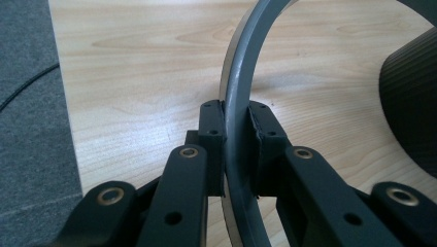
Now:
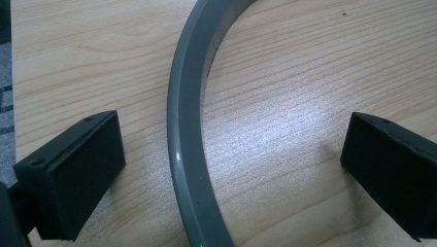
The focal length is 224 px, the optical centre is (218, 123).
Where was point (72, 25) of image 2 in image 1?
[107, 90]
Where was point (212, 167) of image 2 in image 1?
hidden
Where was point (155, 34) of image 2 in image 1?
[162, 104]
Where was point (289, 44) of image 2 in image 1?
hidden
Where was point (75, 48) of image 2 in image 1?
[111, 109]
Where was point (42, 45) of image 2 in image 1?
[88, 104]
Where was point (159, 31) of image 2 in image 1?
[165, 102]
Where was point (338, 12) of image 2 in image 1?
[269, 102]
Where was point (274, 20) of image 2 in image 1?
hidden
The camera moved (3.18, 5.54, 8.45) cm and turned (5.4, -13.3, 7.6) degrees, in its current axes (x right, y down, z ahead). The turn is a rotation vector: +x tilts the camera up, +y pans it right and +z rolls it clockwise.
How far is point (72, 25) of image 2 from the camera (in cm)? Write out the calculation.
Match in image 1: (107, 90)
Lens distortion: small
Without the rotation = (107, 90) rotated by (-5.4, 13.3, -7.6) degrees = (165, 124)
Parallax in y = 124 - 25 = 99 px
Pixels from centre = 124 - 123 = 1 px
Depth = (focal length * move down - pixels from centre * move ahead) / parallax = (224 * 5.54 - 1 * 8.45) / 99 = (1240.96 - 8.45) / 99 = 1232.51 / 99 = 12.4 cm
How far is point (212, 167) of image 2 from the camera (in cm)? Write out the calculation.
Match in image 1: hidden, so can't triangulate
Depth by eye ≈ 9.5 cm
